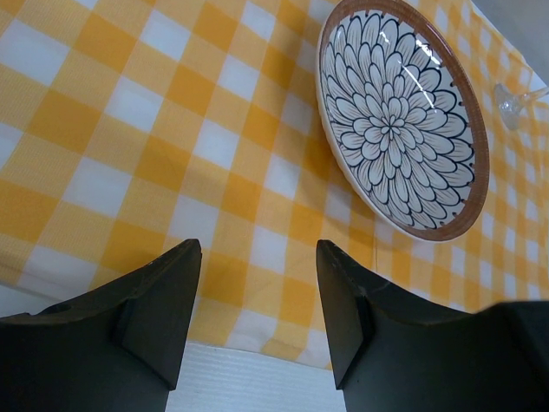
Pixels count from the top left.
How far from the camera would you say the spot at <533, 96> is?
0.484 metres
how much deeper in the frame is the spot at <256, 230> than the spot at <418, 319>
0.143 metres
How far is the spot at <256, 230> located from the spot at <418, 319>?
0.148 metres
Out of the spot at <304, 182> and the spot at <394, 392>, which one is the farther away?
the spot at <304, 182>
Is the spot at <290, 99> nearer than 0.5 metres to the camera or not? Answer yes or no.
yes
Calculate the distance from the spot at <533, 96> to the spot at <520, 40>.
0.127 metres
